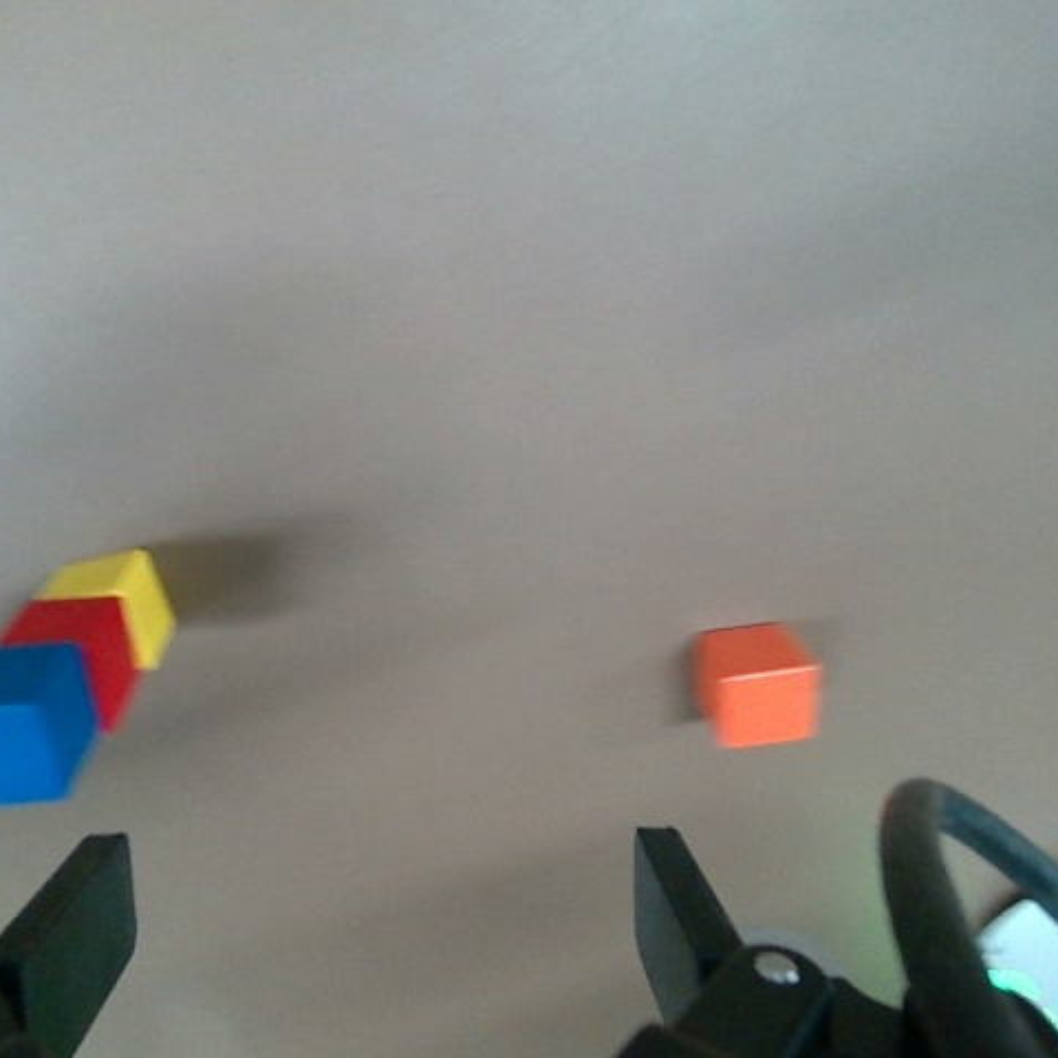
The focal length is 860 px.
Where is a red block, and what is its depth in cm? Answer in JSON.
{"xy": [89, 622], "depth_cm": 40.2}
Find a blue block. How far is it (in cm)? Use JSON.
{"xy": [9, 721], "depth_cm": 34.0}
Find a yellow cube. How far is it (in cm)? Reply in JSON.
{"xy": [122, 574], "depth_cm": 44.5}
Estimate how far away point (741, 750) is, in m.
0.547
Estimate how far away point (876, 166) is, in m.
0.406
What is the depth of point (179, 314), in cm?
42.0
